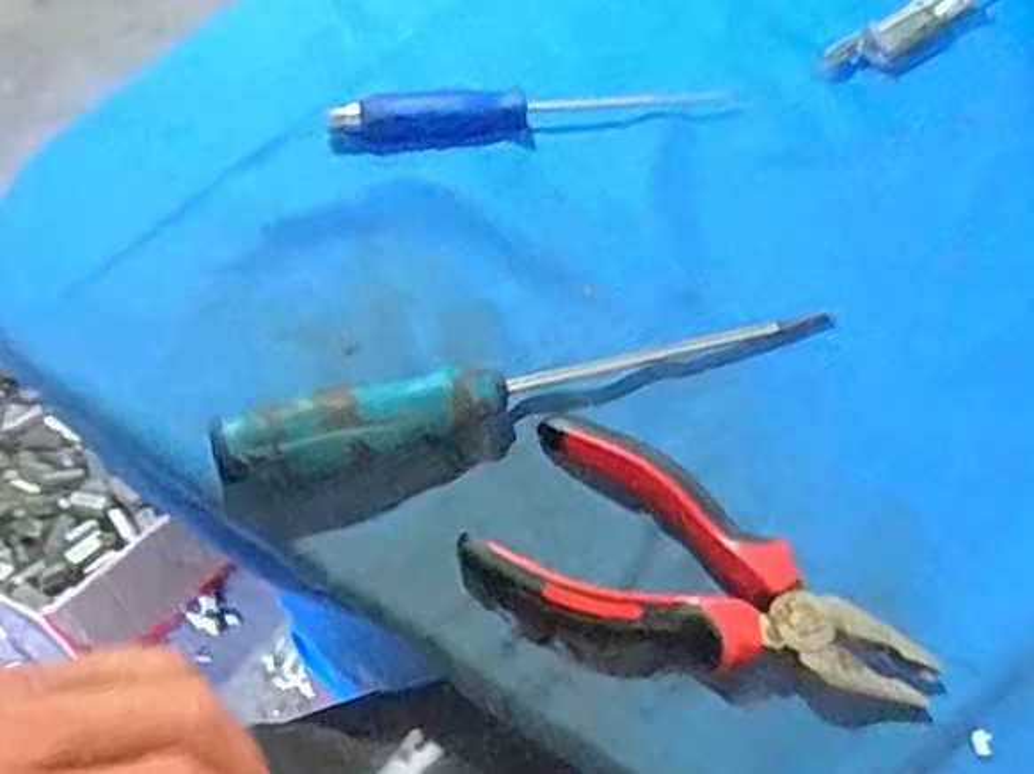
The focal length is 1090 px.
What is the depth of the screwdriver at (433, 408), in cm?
41.2
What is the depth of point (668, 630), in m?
0.366
